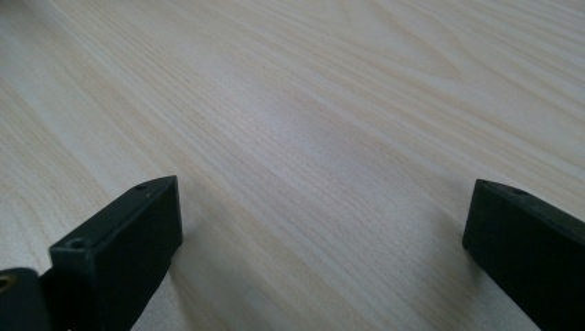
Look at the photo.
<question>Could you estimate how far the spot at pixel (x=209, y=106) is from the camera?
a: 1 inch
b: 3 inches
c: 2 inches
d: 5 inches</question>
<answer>d</answer>
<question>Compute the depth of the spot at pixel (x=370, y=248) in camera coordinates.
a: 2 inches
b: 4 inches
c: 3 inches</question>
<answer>b</answer>
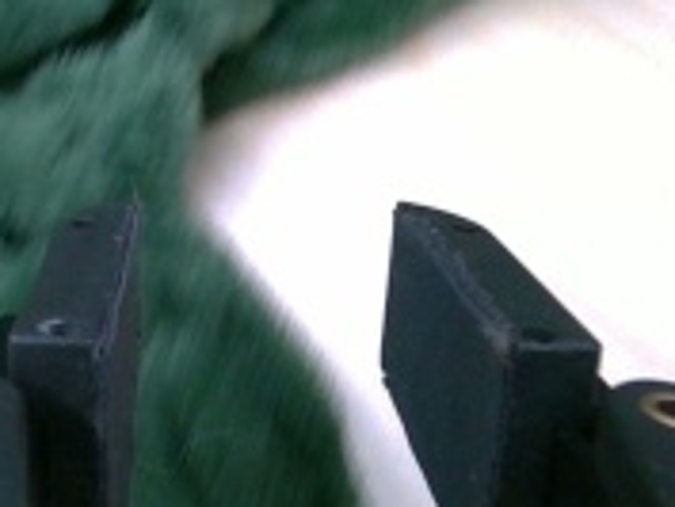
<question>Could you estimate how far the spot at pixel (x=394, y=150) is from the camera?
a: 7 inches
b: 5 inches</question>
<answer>a</answer>
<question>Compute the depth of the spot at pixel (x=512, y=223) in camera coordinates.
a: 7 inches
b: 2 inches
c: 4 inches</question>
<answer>a</answer>
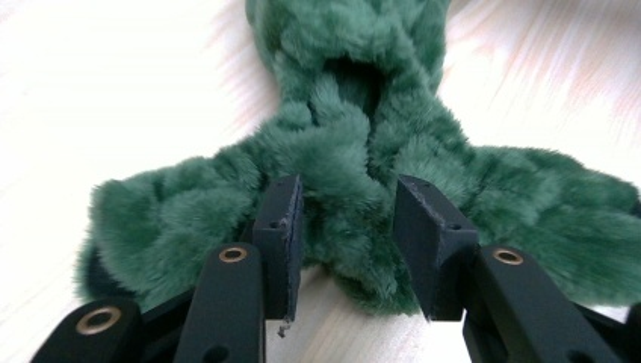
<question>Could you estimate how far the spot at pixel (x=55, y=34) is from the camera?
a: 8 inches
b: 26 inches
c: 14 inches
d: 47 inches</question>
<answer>a</answer>
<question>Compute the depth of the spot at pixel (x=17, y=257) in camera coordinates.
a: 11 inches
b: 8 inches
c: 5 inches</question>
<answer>c</answer>
